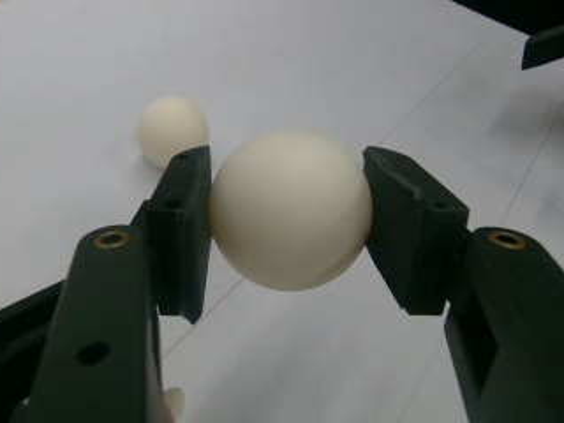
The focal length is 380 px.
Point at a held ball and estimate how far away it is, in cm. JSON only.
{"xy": [291, 210], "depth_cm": 9.1}
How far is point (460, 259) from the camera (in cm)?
8.0
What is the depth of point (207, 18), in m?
0.33
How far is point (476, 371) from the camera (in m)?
0.07
